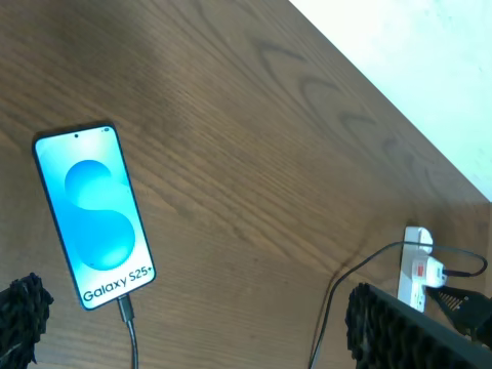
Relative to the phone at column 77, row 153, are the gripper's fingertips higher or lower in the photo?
The gripper's fingertips are lower in the photo.
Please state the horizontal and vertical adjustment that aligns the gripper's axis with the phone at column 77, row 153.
Go 106 mm to the left and 32 mm down.
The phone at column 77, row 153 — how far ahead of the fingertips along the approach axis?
About 206 mm.
